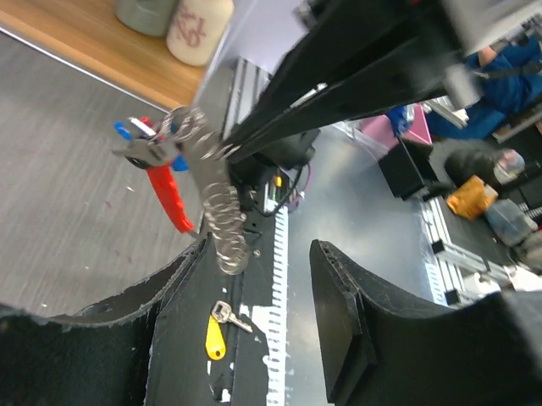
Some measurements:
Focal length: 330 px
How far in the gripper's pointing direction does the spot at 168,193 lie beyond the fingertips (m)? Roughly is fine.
approx. 0.09m
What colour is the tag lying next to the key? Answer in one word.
Yellow
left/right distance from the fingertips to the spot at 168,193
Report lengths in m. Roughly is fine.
left 0.08m
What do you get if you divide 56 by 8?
Dividing 56 by 8 gives 7.
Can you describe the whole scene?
A black gripper reaches over a cluttered work area with grey surfaces and a wooden board holding two containers. A red-handled tool, a shiny ringed metal piece and a key with a tag are near the gripper. More boxes, bottles and other clutter can be seen on the right side.
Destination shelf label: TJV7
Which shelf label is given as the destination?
TJV7
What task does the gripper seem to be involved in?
Handling items on a workbench
